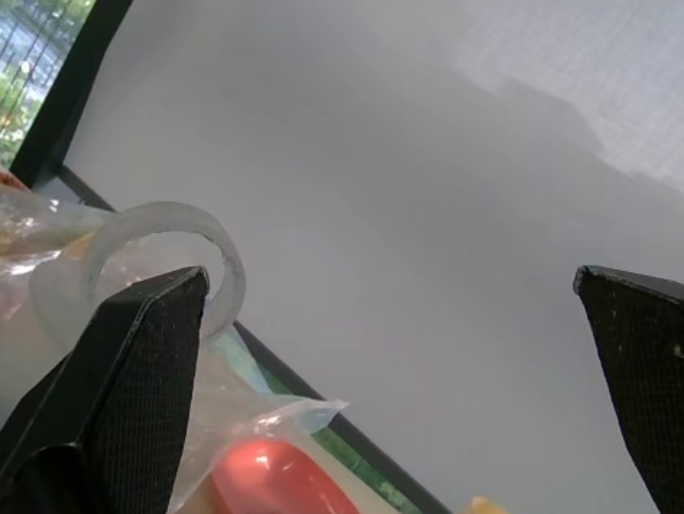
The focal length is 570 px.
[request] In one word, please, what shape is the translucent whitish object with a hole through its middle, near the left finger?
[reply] Ring
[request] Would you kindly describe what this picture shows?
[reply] Two black gripper fingers reach over a plain whitish-grey surface, with a translucent ring, clear plastic packaging and a shiny red object at the lower left, and greenery visible in the top left corner.
[request] Check: the spot seen at (289, 511) nearer than 80 cm to camera? Write 1 for yes and 0 for no.
[reply] 1
[request] Where along the depth axis is pixel (155, 80), counting from the camera? A rough figure will do. Reply in plain English.
[reply] 80 cm or so.
[request] Going by depth from the camera, is pixel (90, 391) the nearer one relative to pixel (589, 294)? Write 1 for yes and 0 for no.
[reply] 1
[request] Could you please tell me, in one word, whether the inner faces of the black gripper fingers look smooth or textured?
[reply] Textured
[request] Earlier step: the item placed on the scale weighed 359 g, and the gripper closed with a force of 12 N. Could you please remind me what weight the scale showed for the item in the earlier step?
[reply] The scale showed 359 g.
